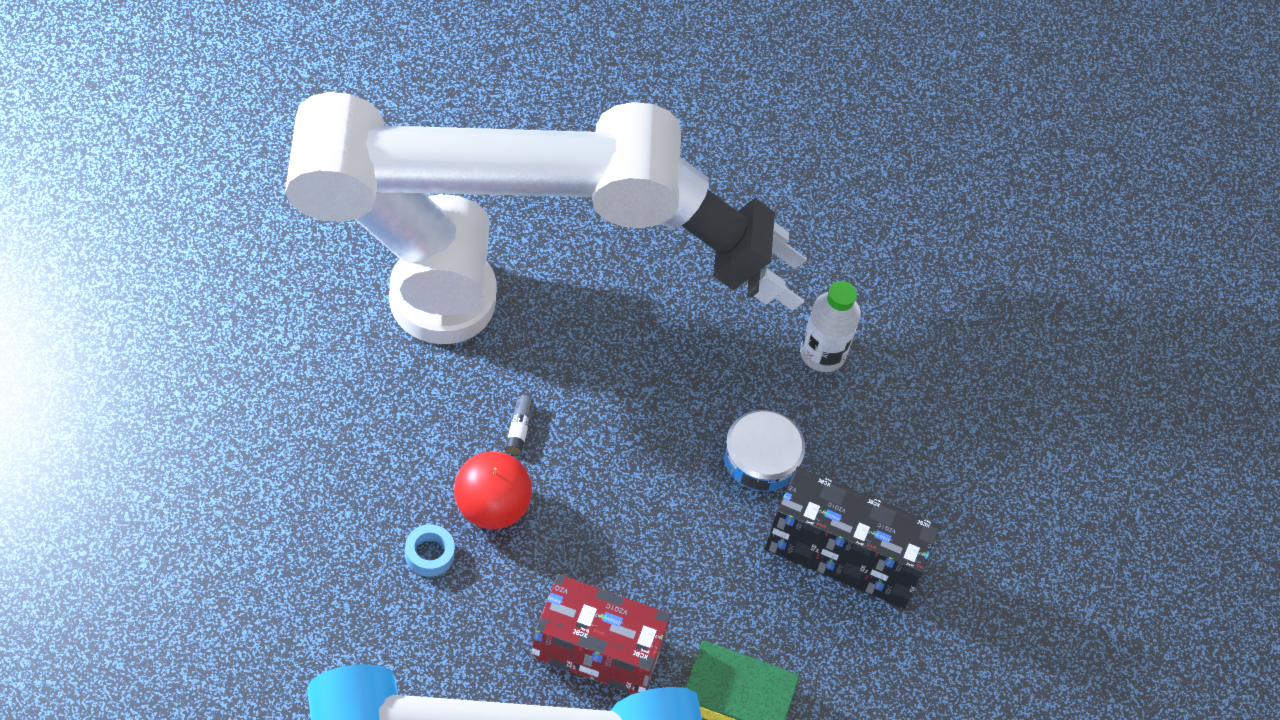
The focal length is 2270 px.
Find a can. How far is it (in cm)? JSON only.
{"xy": [763, 450], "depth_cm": 241.9}
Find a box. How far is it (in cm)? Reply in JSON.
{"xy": [851, 537], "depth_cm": 231.3}
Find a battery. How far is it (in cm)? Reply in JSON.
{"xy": [519, 425], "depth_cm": 242.4}
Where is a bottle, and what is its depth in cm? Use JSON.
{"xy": [831, 328], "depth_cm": 244.5}
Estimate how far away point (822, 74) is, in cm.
273.8
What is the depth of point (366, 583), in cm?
233.1
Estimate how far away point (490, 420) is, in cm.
244.4
